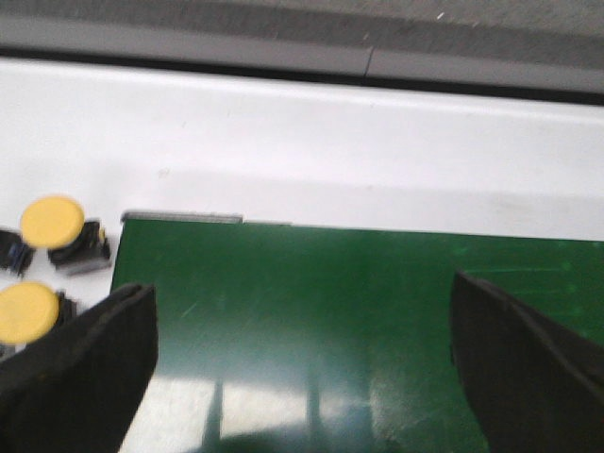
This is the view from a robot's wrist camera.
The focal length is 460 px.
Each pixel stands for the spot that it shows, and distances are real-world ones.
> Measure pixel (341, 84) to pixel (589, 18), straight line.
21.7 cm.
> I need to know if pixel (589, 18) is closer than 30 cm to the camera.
Nope.
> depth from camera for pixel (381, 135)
43.6 cm.
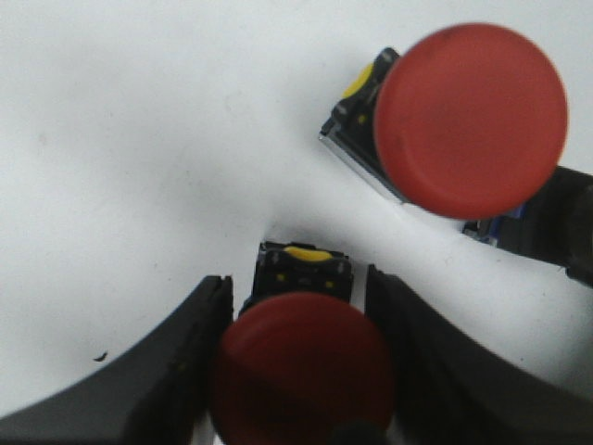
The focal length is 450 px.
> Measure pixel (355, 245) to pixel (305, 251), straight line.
4.5 cm.
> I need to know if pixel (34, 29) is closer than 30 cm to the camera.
Yep.
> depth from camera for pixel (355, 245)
16.8 cm.
